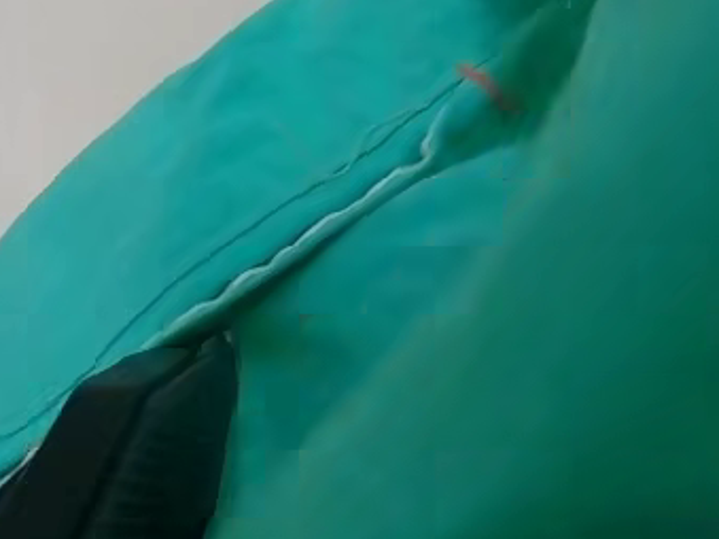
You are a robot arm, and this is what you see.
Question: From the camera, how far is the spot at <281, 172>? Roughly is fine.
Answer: 5 inches

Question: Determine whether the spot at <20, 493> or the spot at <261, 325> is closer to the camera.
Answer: the spot at <20, 493>

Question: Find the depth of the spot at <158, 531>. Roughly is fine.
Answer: 3 inches

